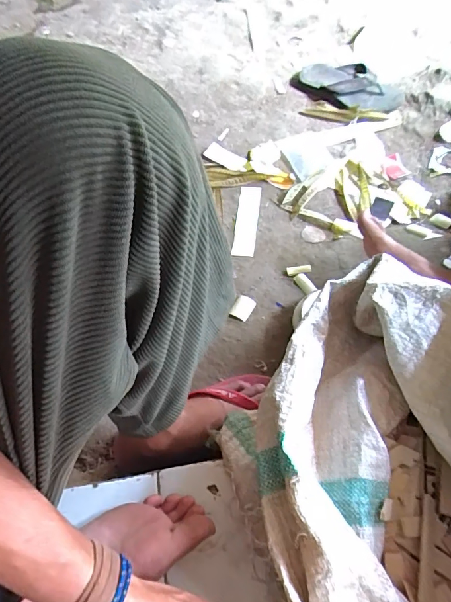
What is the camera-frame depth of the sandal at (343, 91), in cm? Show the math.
Edge pixels: (296, 78), (402, 91)
Actual span across the line of sight ≈ 26.1 cm
Apparent span = sqrt((402 - 296)^2 + (91 - 78)^2) = 107 px
Focal length ≈ 410 px
Depth = focal length * actual span / apparent span = 410 * 26.1 / 107 = 100.0 cm
